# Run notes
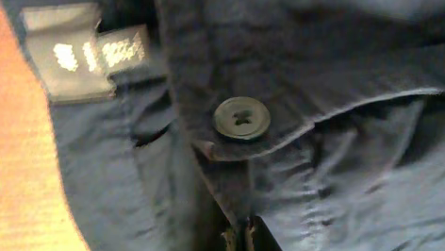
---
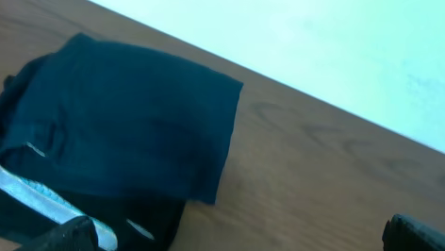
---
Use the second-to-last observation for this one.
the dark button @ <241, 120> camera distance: 14.9 cm
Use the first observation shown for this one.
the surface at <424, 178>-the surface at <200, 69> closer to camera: the surface at <200, 69>
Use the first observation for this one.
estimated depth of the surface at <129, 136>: 15.2 cm
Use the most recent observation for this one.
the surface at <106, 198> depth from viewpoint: 36.7 cm
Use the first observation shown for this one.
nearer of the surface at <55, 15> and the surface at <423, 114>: the surface at <55, 15>
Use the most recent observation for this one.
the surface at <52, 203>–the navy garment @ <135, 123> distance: 13.4 cm
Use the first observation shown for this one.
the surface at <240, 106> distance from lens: 14.9 cm
